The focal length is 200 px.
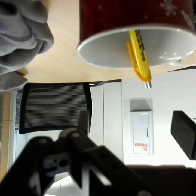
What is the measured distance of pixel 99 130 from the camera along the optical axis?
12.283ft

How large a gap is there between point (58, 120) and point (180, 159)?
253.3 centimetres

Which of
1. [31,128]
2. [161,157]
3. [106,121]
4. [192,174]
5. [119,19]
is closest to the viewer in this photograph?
[192,174]

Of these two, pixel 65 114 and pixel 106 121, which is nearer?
pixel 65 114

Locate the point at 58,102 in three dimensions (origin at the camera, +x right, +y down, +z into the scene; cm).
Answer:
(-26.2, 2.8, 131.8)

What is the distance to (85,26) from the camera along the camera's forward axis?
0.137 m

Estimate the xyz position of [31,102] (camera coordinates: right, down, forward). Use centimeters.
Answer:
(-43.3, 2.7, 128.7)

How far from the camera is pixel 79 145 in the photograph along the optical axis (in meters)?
0.109

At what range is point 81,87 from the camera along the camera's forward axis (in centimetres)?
135.1

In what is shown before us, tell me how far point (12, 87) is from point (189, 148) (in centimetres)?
52.4

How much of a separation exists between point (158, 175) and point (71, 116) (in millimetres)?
1249

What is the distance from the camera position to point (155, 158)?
3288mm

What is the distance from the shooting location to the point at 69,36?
1.142 ft

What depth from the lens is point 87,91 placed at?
1.366 m

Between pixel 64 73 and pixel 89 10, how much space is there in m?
0.487

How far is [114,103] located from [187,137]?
3562 millimetres

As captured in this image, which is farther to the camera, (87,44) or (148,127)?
(148,127)

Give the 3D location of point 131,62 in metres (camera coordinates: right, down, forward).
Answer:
(0.033, -0.035, 0.197)

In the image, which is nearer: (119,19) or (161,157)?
(119,19)

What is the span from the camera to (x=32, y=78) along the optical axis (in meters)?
0.680

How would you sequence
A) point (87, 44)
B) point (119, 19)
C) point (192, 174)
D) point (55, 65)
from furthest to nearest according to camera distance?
point (55, 65)
point (87, 44)
point (119, 19)
point (192, 174)

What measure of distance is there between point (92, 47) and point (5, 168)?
4.546m

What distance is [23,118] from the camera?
1.265 m
